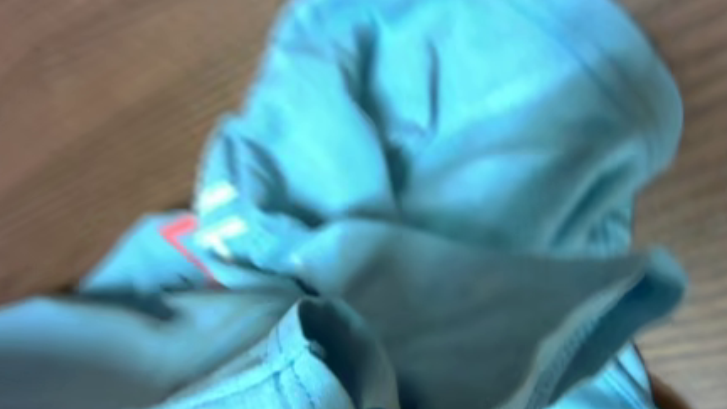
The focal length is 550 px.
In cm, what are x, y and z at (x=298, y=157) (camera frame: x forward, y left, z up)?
(24.2, 2.8, 2.0)

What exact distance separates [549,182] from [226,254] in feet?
0.50

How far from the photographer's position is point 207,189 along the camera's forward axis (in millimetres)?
255

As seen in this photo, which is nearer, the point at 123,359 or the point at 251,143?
the point at 251,143

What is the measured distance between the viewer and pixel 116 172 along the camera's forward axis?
0.30 m

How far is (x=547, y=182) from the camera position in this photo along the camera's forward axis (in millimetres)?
211

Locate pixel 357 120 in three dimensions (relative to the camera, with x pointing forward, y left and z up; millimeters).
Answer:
(230, 2, 35)

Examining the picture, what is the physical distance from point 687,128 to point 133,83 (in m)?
0.25

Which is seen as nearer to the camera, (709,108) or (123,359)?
(709,108)

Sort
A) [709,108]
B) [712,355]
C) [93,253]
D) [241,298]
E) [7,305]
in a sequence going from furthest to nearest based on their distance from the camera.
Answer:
[7,305] > [93,253] > [241,298] > [712,355] > [709,108]

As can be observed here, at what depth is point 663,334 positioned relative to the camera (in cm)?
22.9

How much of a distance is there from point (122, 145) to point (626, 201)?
9.67 inches

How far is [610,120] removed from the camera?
0.680ft

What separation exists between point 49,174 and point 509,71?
0.835 feet

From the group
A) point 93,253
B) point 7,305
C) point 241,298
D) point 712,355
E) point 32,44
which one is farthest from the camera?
point 7,305

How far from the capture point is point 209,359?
271 mm

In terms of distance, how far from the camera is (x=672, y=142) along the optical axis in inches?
8.02

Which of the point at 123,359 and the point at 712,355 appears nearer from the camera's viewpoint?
the point at 712,355

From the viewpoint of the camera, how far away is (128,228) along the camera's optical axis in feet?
1.01

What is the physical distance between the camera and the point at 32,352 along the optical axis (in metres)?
0.32

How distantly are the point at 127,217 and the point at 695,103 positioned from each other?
0.28m

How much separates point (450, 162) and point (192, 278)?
0.499 feet

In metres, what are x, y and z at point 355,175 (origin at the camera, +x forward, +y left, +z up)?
(0.236, 0.003, 0.012)
